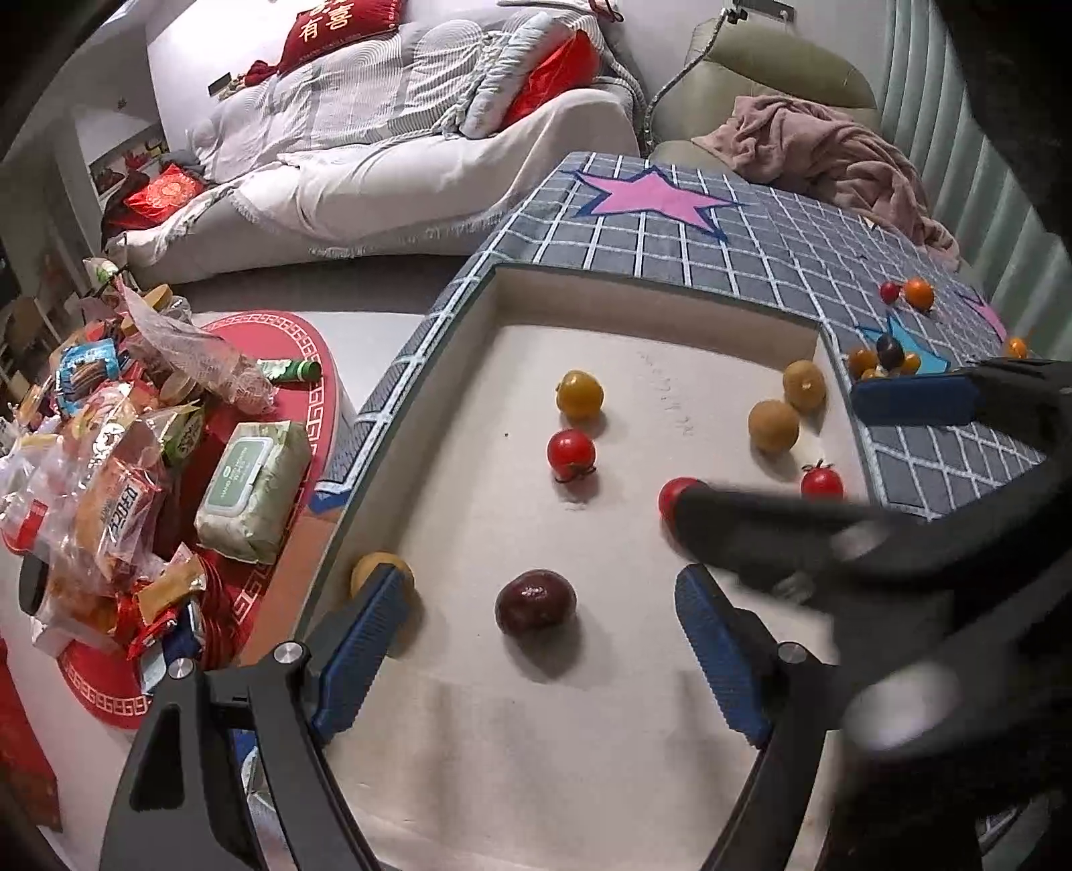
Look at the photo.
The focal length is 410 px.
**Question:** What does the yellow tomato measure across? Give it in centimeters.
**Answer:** 2.2 cm.

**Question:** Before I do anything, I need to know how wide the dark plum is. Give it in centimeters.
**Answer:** 2.7 cm.

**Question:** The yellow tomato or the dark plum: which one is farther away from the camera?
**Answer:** The yellow tomato.

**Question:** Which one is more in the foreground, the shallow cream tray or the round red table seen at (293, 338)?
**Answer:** The shallow cream tray.

